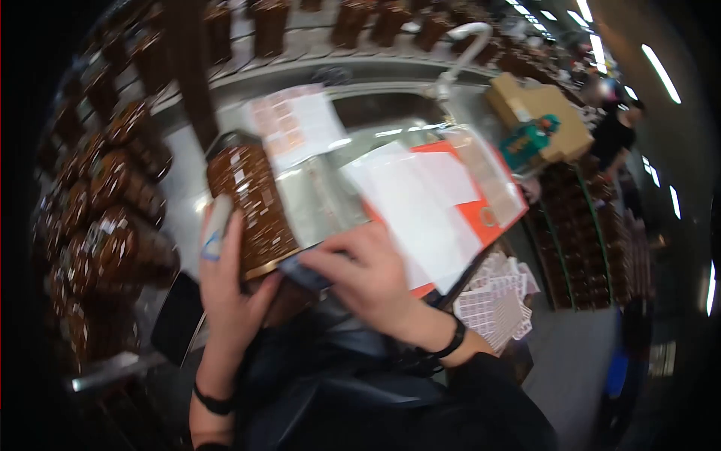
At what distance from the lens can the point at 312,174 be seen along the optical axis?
39.5 cm

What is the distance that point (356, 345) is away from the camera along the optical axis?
388 millimetres

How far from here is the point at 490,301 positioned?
81.5 centimetres

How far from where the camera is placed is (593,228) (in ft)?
3.51

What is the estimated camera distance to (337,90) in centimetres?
46.6

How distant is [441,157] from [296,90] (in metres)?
0.37

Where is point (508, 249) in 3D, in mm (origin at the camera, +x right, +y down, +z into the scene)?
(582, 95, 925)

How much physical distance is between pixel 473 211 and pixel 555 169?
1.25m

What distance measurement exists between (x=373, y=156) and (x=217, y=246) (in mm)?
343

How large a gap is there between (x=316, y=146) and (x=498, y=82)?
2.458 ft

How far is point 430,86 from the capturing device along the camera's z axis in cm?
58.4

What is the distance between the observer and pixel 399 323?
22.2 cm

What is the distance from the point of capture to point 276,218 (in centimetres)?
25.4

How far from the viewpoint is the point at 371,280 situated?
0.650 ft

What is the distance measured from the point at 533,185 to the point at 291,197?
1.21 m

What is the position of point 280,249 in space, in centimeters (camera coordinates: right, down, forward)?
(-10.8, 2.3, 23.5)

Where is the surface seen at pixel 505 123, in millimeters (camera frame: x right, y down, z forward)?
(455, -377, 686)
